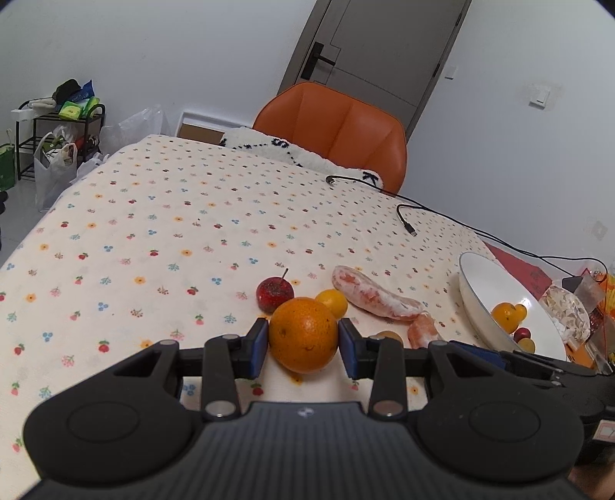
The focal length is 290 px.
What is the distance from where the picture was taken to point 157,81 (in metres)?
1.213

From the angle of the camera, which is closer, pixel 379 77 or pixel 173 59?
pixel 173 59

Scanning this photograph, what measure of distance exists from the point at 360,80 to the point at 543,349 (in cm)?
161.7

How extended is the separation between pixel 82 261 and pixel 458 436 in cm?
22.1

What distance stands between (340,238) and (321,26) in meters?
1.503

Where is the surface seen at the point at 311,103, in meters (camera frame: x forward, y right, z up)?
(0.793, 0.019, 0.474)

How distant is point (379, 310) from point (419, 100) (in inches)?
70.38

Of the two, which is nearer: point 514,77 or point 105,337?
point 105,337

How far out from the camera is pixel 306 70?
1.340 m

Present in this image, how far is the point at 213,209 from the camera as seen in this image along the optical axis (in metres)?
0.272

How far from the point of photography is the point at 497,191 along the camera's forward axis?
1.009 m

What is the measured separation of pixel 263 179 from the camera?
37.9 cm

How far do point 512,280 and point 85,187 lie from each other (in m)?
0.559

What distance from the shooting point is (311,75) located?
135.9 cm

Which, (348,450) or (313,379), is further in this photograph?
(313,379)

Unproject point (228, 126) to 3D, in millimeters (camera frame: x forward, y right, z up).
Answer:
(1449, -434, 734)

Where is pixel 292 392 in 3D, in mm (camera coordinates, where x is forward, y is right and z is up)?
(148, -7, -76)

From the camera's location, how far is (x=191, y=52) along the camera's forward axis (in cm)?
116.4

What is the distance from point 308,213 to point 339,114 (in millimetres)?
632

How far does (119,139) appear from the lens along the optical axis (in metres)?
1.132

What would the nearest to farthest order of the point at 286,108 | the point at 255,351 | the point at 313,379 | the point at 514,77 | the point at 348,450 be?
1. the point at 348,450
2. the point at 255,351
3. the point at 313,379
4. the point at 286,108
5. the point at 514,77

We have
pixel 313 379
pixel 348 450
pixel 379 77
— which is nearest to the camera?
pixel 348 450

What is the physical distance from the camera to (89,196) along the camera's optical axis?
0.686ft
